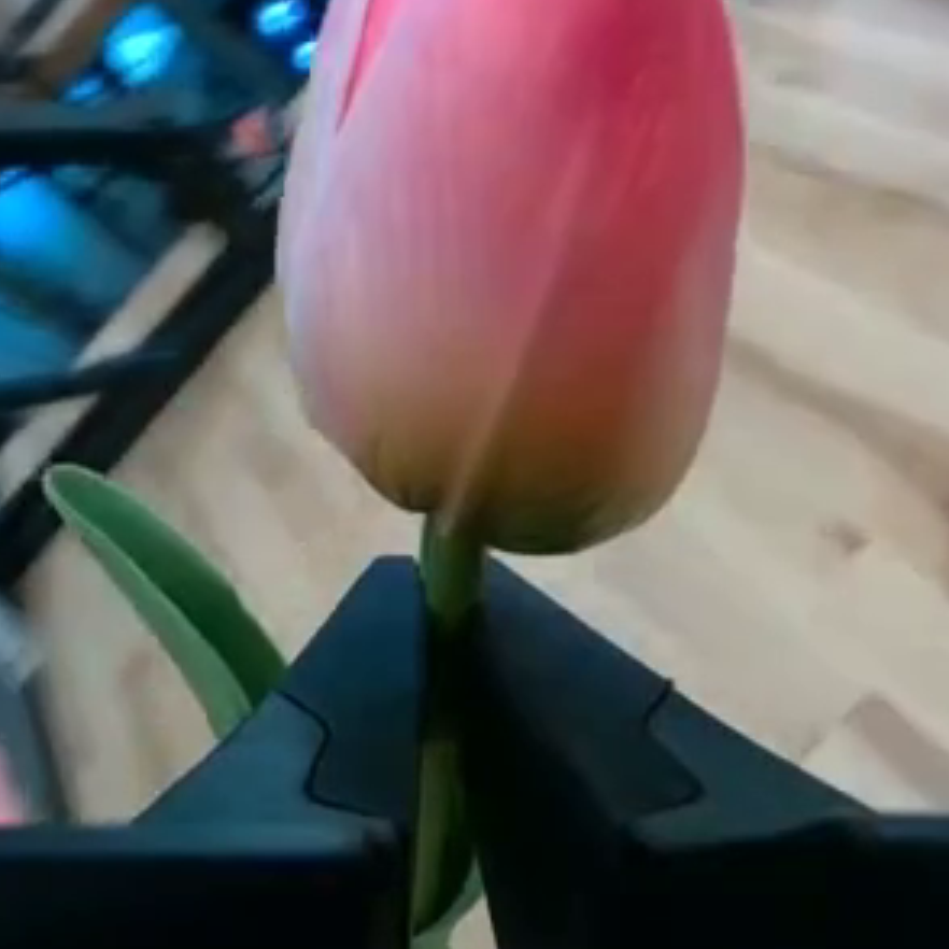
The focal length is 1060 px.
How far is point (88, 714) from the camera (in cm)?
81.2
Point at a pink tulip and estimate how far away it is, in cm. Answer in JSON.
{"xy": [514, 163], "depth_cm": 8.0}
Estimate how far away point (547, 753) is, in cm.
7.2
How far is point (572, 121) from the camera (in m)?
0.078
